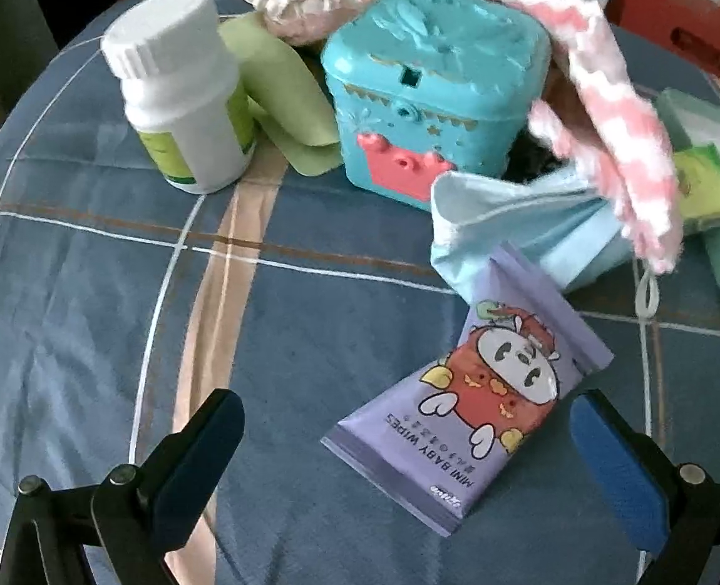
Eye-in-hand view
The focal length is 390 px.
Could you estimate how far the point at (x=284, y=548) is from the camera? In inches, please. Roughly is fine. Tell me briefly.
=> Close to 7 inches.
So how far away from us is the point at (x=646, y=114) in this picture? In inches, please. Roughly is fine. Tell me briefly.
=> About 5 inches.
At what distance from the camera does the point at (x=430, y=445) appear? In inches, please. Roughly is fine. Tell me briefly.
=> Looks like 7 inches.
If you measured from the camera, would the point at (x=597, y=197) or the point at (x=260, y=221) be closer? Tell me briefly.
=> The point at (x=597, y=197) is the nearer one.
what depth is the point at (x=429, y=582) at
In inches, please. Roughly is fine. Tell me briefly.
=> I'd estimate 6 inches.
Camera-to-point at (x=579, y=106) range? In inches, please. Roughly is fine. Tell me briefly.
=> 7 inches or so.
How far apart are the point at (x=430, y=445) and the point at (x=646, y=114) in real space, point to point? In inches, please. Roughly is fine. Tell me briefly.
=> About 7 inches, straight-line.
